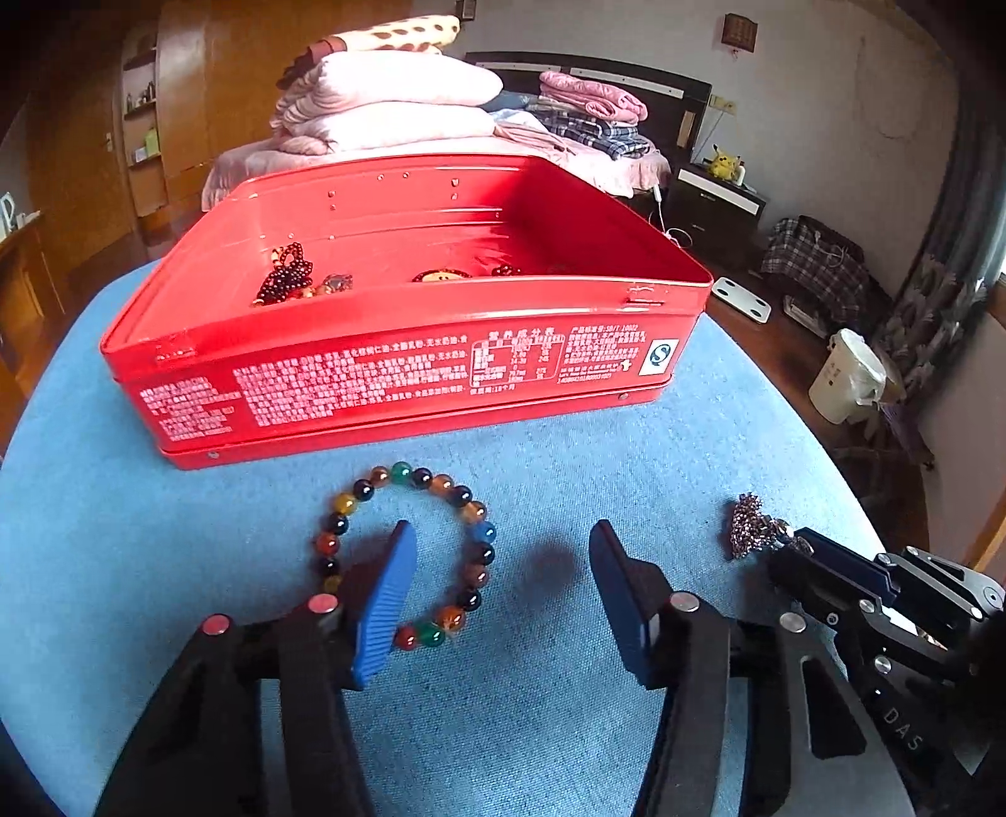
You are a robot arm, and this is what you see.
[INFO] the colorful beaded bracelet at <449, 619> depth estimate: 104 millimetres
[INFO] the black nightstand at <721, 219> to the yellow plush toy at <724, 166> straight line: 305 millimetres
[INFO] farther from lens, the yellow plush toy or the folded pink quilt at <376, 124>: the yellow plush toy
